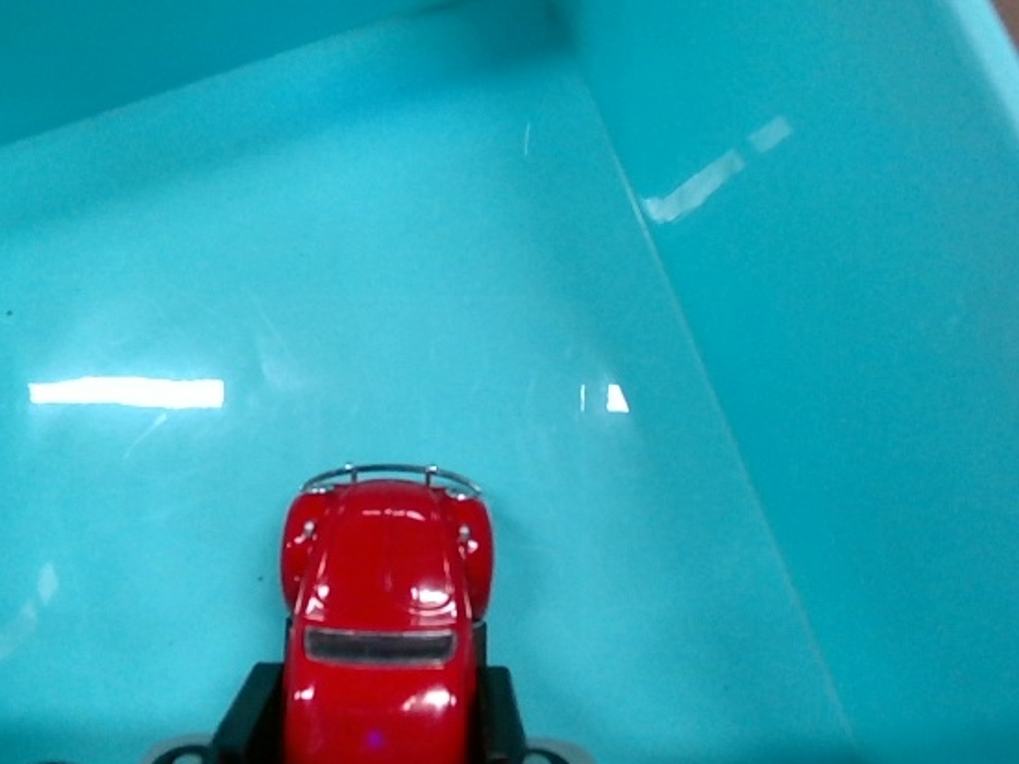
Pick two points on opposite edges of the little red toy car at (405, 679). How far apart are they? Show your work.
Physical size ≈ 3.7 cm
Edge pixels: (284, 673), (478, 684)
Size in pixels = sqrt((478 - 284)^2 + (684 - 673)^2) = 194 px
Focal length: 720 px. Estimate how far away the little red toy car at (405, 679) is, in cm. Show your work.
Depth = focal length * physical size / size in pixels = 720 * 3.7 / 194 = 13.7 cm
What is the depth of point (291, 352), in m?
0.189
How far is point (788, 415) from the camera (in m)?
0.153
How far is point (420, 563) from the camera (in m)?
0.143
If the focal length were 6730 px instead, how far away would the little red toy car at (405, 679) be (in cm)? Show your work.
Depth = focal length * physical size / size in pixels = 6730 * 3.7 / 194 = 128.4 cm
